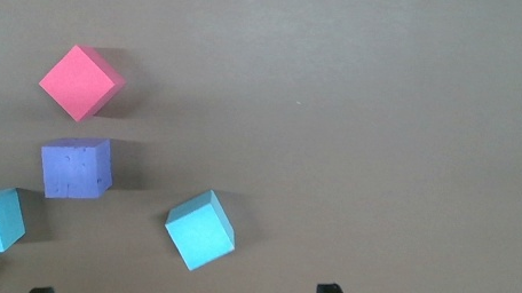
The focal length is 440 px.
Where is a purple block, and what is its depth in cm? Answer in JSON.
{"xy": [78, 168], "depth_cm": 49.1}
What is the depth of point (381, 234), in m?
0.558
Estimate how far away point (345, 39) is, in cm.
52.4
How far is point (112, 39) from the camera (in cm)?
52.8
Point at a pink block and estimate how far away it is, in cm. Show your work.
Position in the image: (82, 81)
Edges: (60, 60), (103, 103)
Size in pixels = √((103 − 60)² + (103 − 60)²) = 61 px
Real size ≈ 6.4 cm
Depth = focal length × real size ÷ size in pixels = 440 × 6.4 ÷ 61 = 46.2 cm
